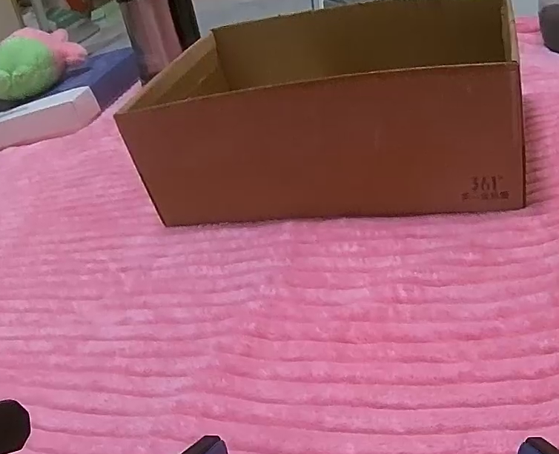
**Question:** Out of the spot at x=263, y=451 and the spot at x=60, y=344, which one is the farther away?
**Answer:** The spot at x=60, y=344.

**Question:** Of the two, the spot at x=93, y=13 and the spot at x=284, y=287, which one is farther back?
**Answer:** The spot at x=93, y=13.

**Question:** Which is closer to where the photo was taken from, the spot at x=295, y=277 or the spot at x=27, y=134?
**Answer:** The spot at x=295, y=277.

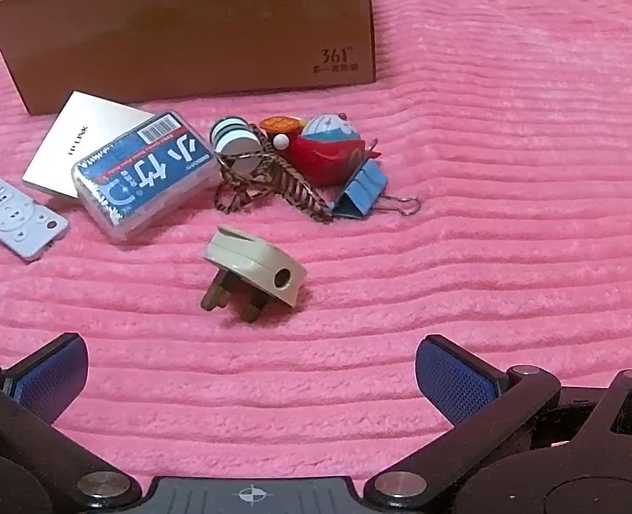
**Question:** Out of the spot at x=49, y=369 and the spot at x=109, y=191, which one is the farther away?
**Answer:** The spot at x=109, y=191.

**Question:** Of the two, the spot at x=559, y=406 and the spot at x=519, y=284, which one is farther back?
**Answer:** The spot at x=519, y=284.

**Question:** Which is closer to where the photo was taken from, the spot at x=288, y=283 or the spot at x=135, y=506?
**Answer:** The spot at x=135, y=506.

